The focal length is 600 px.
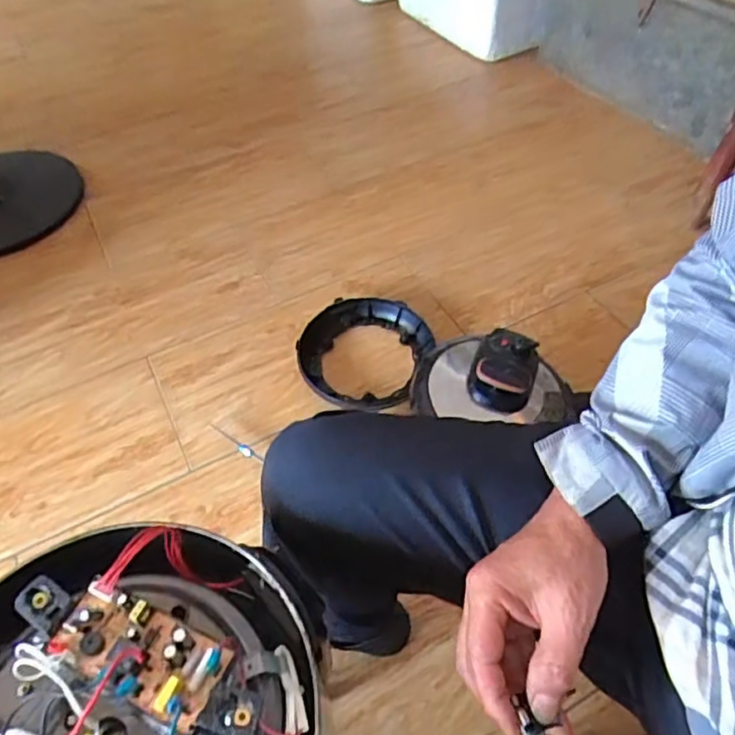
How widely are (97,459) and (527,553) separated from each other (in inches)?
36.65

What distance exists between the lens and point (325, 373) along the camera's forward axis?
46.26 inches

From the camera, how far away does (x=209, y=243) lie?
145.3 centimetres

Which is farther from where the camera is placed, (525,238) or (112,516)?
(525,238)

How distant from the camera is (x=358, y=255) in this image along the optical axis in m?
1.41

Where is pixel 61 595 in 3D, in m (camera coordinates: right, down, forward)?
(-0.204, 0.152, 0.405)

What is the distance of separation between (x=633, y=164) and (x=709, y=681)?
1480mm

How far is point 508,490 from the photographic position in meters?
0.46

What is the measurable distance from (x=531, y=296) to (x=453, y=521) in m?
0.94

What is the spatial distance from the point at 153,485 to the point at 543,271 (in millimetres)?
940

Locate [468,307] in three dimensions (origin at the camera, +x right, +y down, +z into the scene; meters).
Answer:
(0.220, -0.131, 1.292)

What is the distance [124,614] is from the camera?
0.40 meters

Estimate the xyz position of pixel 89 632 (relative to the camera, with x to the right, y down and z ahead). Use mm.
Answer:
(-179, 170, 390)

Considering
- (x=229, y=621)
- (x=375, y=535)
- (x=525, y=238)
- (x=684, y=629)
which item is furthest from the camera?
(x=525, y=238)

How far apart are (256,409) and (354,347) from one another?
23.4 centimetres

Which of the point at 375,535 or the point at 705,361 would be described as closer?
the point at 705,361

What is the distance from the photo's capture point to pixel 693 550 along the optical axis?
0.41 meters

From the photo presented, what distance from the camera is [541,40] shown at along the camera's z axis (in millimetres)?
1900

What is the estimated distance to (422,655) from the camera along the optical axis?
891 mm

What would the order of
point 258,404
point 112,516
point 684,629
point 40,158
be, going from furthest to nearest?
point 40,158 → point 258,404 → point 112,516 → point 684,629

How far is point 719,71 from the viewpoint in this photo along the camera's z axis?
141.0 cm

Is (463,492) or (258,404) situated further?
(258,404)

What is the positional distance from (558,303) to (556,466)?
0.94m
